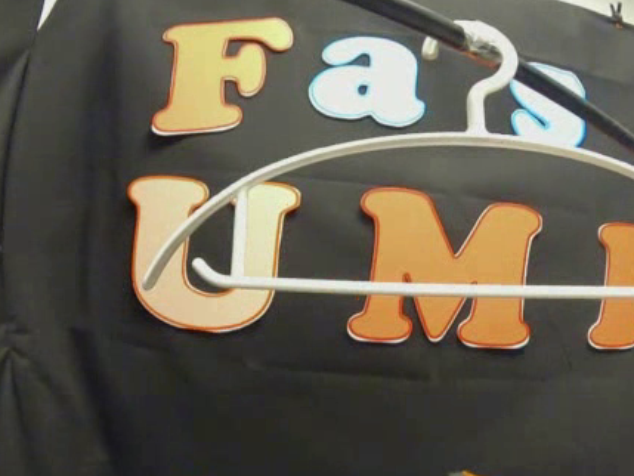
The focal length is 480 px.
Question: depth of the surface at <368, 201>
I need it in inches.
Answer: 33.0 in.

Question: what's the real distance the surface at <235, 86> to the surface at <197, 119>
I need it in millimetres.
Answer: 106 mm.

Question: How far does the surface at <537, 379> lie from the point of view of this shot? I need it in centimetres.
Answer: 77.2 cm.

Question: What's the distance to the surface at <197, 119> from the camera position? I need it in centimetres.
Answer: 87.2 cm.

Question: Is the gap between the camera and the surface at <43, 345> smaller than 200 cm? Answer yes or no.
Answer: Yes.

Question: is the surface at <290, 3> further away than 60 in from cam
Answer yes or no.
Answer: No.

